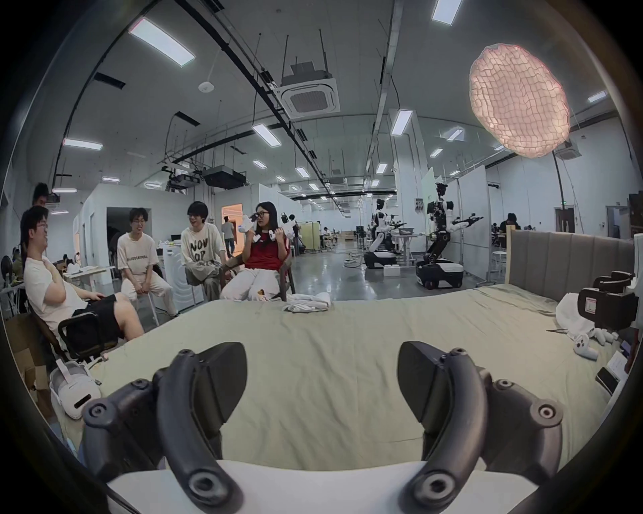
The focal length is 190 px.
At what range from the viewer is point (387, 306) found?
870 millimetres

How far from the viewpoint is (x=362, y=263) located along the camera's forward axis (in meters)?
4.72

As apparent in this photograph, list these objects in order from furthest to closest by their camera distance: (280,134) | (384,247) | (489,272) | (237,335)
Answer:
(280,134) → (384,247) → (489,272) → (237,335)

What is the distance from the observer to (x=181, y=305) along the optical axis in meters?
1.98

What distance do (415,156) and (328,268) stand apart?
184.52 inches

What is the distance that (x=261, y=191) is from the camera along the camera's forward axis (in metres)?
6.64

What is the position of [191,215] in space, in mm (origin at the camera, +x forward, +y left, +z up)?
(1527, 1265, 412)

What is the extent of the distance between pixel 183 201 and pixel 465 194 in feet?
29.23

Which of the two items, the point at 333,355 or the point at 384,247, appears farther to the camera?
the point at 384,247

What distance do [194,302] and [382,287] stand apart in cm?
267.0

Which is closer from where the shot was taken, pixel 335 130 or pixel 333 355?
pixel 333 355

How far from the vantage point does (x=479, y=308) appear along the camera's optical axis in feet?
2.18

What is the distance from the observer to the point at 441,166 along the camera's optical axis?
6206mm

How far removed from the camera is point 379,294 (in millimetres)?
2488

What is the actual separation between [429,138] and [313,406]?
317.40 inches

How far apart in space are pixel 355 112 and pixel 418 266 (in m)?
5.66

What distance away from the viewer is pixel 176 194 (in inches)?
230.37

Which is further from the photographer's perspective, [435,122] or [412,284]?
[435,122]

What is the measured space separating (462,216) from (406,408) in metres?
3.61

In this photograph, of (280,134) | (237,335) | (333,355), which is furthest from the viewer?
(280,134)

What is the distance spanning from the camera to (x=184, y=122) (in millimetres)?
4243

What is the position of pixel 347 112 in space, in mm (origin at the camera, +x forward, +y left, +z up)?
(5173, -873, 4927)

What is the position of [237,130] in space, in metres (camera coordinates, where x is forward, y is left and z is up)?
(4.980, 2.784, 4.210)
